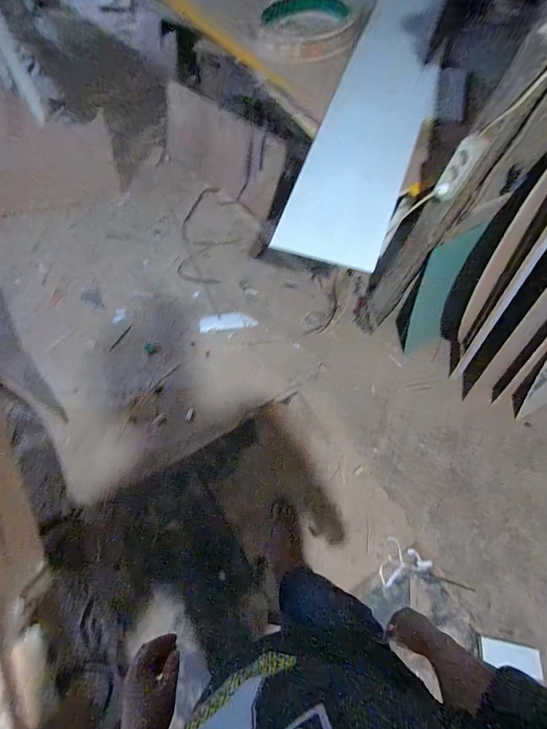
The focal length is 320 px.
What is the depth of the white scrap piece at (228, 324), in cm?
188.0
